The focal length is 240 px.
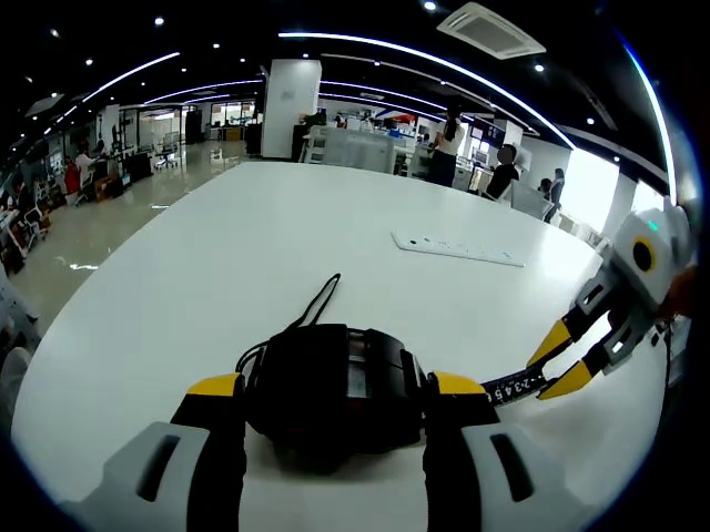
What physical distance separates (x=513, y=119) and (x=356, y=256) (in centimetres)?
682.5

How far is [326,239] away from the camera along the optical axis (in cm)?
33.1

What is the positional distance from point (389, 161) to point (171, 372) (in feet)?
5.101

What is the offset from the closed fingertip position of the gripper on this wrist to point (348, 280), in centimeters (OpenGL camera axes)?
(0.1, 4.7, -14.4)

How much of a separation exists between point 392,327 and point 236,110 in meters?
6.851

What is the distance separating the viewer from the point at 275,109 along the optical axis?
4.071 metres

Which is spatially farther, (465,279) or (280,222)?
(280,222)

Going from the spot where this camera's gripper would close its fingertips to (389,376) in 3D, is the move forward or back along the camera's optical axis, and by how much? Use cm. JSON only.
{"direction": "back", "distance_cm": 2.5}

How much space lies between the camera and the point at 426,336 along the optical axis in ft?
0.676

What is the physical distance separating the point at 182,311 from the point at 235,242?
13.7 centimetres

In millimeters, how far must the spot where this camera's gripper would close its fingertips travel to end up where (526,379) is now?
138

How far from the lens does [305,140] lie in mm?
2867

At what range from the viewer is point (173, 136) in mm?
3661

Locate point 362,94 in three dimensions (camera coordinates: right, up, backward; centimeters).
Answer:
(47.5, 476.6, -500.7)

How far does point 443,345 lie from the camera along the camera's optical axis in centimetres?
19.9

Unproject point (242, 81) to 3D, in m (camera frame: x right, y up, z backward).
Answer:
(-2.622, 4.857, -4.078)

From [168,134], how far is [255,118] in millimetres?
2256

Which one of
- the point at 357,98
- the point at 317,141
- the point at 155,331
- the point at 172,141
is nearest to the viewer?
the point at 155,331

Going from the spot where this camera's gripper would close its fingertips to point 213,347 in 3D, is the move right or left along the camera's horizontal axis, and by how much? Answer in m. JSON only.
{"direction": "left", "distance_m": 0.110}

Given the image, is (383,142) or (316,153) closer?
(383,142)

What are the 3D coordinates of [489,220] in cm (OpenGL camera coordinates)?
(44.2, 15.4, -60.2)

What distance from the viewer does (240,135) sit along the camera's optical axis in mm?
4974

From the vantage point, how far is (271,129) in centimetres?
429.9

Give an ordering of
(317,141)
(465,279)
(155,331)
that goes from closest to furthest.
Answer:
1. (155,331)
2. (465,279)
3. (317,141)

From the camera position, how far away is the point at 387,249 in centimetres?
33.3

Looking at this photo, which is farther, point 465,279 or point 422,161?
point 422,161

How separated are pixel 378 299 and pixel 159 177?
491.2 cm
